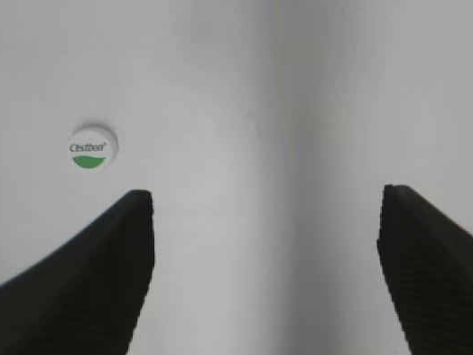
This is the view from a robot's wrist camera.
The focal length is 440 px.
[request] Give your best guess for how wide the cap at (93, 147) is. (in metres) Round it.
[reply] 0.03
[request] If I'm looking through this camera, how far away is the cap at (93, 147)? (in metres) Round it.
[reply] 0.30
